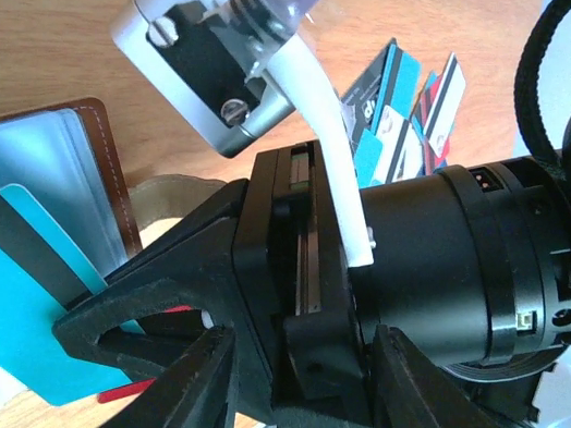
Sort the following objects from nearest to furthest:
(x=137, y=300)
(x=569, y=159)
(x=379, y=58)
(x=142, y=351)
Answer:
(x=569, y=159) < (x=137, y=300) < (x=142, y=351) < (x=379, y=58)

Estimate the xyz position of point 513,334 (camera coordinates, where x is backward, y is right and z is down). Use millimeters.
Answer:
(-104, 57, 30)

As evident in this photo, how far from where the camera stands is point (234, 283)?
0.10 m

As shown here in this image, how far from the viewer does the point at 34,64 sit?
14.5cm

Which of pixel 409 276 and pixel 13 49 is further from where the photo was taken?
pixel 13 49

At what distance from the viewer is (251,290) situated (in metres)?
0.10

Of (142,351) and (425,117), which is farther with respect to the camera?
(425,117)

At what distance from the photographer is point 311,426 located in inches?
3.61

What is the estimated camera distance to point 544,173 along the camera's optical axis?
0.11 meters

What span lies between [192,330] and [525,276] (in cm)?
10.8

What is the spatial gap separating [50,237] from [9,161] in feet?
0.10

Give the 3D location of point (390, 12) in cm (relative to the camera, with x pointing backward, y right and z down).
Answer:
(-29.1, 7.4, -14.2)

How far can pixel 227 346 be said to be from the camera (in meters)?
0.09

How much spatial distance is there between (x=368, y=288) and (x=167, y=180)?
114 millimetres

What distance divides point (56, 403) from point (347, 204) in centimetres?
14.5

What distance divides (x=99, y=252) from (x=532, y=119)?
5.99 inches

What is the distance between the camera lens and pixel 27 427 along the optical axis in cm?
18.0

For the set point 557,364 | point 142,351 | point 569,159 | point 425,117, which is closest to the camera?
point 569,159

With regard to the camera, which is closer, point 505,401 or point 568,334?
point 568,334

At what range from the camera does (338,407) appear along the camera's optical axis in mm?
88

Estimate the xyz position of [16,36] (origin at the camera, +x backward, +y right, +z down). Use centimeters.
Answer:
(-13.9, -8.8, -5.8)

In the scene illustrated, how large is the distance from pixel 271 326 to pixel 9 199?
0.08 meters

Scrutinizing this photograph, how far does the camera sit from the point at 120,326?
14.8 centimetres
